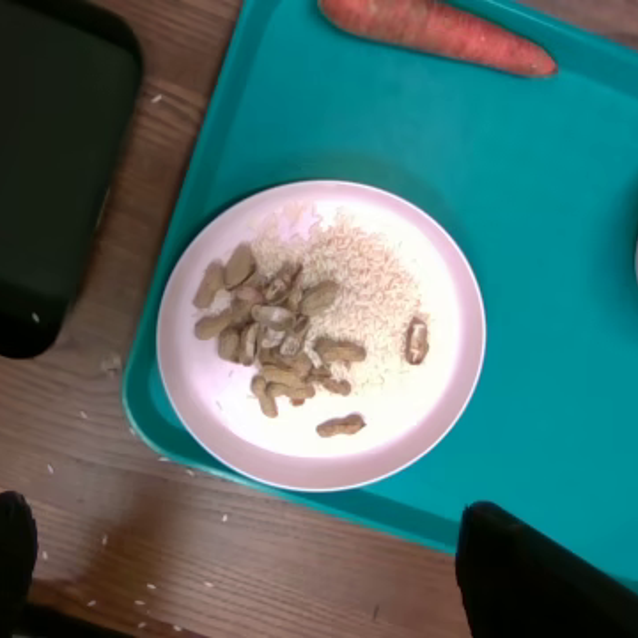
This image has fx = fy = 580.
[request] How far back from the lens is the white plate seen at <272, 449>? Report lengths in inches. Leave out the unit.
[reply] 14.3
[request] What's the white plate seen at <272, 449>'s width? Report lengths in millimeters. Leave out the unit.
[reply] 188
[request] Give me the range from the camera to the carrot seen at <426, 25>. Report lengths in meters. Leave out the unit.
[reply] 0.279
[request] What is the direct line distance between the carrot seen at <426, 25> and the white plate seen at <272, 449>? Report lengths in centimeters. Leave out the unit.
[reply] 25.1
